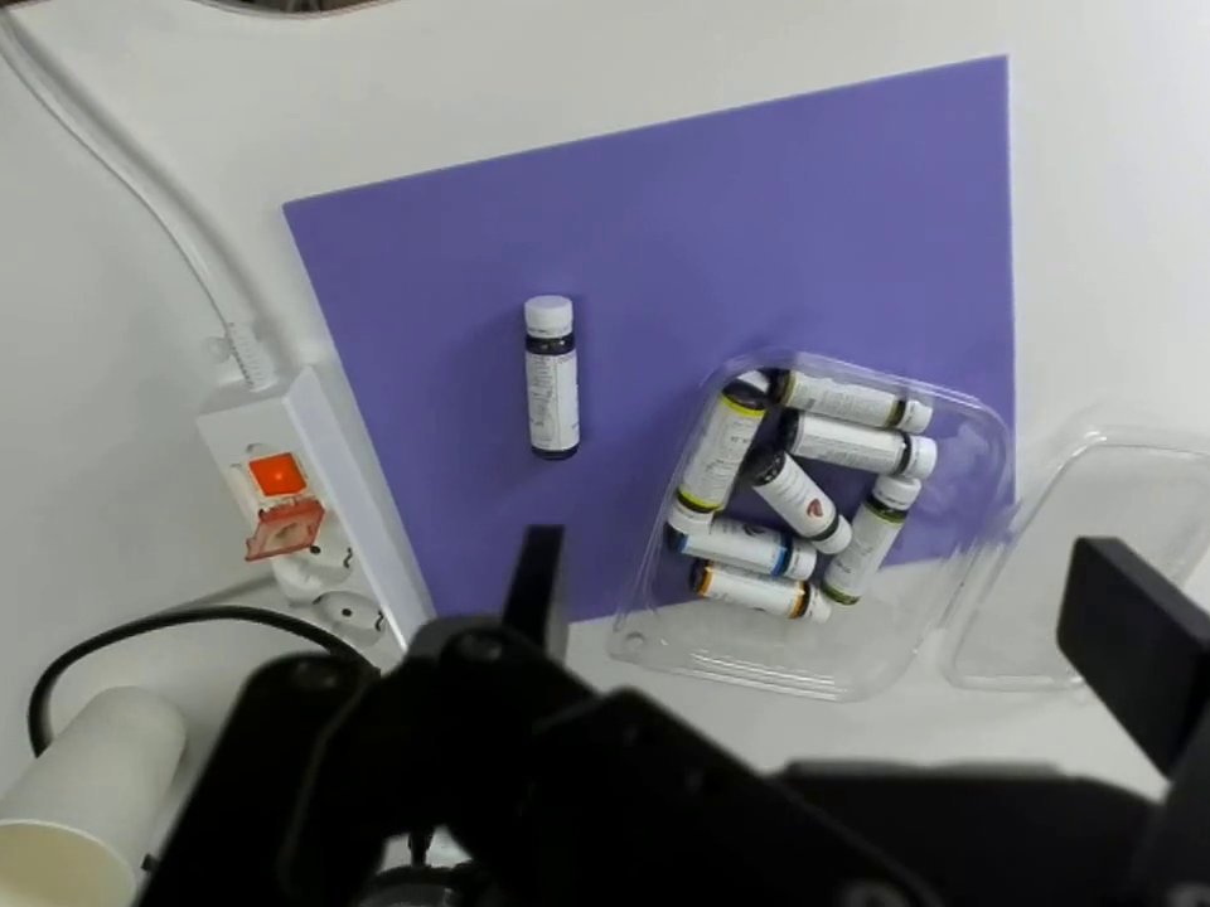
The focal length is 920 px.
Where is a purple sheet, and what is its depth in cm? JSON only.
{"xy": [790, 222], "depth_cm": 42.8}
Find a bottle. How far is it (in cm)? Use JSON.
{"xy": [550, 313], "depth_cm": 42.2}
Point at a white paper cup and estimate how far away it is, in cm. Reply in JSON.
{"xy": [52, 854], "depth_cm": 50.4}
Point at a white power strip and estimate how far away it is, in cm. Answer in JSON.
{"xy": [343, 568], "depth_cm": 47.2}
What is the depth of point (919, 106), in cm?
40.6
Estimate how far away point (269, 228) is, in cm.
41.9
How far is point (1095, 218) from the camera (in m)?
0.435
